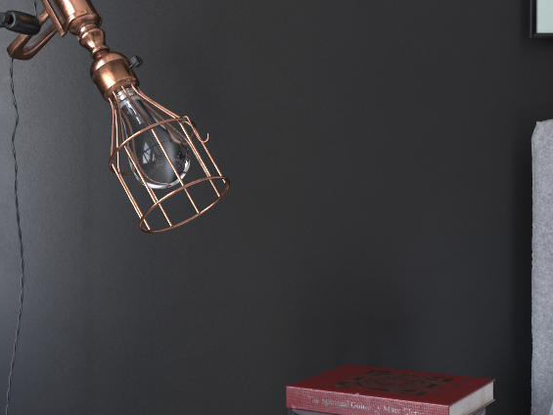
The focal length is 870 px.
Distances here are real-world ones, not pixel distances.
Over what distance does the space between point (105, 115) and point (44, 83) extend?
0.18 meters

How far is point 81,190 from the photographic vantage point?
236 cm

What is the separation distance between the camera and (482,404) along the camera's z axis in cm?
173

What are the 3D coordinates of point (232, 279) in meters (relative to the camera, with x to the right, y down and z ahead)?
(-0.12, 0.19, 2.35)

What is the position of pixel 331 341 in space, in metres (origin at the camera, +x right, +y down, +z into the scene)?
(0.15, 0.36, 2.34)

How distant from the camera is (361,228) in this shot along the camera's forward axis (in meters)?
2.34

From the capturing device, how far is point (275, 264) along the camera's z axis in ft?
7.70

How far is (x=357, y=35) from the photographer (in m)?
2.34

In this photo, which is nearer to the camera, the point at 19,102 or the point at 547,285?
the point at 547,285

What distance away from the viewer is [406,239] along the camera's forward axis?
7.65 ft

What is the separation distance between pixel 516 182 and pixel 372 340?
0.58m

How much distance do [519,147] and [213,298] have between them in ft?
3.02

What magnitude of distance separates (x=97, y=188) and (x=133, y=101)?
0.83 metres

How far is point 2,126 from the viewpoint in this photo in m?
2.37

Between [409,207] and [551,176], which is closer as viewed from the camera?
[551,176]

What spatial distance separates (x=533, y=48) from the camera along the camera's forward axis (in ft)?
7.61

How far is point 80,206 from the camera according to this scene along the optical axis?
2.36 meters

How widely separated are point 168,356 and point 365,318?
0.54m

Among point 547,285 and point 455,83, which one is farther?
point 455,83

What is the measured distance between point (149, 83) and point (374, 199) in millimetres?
682

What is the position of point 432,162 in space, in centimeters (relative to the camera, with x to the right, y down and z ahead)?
(42, -12, 233)
